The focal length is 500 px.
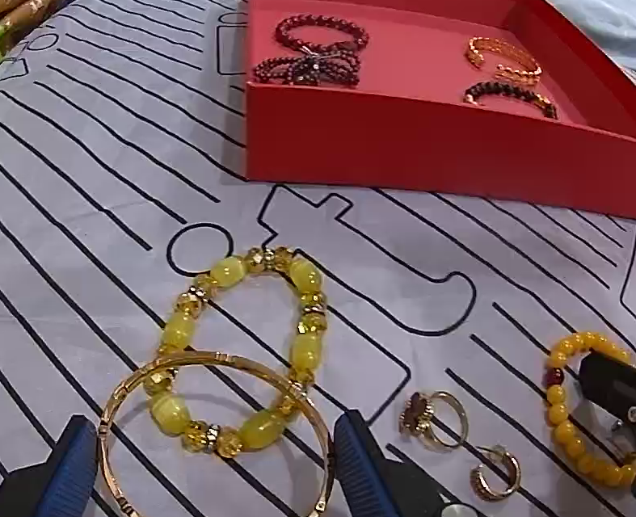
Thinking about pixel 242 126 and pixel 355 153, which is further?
pixel 242 126

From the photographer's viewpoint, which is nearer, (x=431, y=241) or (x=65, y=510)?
(x=65, y=510)

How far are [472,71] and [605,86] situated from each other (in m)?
0.10

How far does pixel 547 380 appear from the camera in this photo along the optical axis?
0.17 meters

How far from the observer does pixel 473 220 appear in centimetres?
22.2

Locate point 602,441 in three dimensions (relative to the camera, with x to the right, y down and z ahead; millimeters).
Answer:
(114, 66, 161)

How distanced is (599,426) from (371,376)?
0.10 metres

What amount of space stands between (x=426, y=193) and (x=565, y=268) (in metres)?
0.07

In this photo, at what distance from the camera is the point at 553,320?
0.19 meters

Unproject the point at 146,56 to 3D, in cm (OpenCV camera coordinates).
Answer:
(-10.3, -13.1, 28.5)

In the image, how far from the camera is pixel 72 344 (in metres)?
0.15

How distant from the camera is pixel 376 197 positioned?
0.22 m

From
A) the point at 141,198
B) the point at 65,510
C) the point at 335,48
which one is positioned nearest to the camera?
the point at 65,510

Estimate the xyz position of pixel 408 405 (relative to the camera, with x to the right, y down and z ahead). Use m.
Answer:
(0.031, 0.048, 0.159)

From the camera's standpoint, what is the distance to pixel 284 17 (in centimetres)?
34.2

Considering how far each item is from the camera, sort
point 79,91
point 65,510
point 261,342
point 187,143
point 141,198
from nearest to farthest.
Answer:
point 65,510 → point 261,342 → point 141,198 → point 187,143 → point 79,91

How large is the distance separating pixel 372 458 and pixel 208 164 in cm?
16.3

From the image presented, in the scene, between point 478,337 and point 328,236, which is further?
point 328,236

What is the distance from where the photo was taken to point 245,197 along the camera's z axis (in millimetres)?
212

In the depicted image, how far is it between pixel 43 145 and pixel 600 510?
0.29 m

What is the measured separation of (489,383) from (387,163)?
10.0cm

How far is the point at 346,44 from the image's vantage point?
1.014ft

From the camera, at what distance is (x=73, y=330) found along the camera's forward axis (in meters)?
0.16
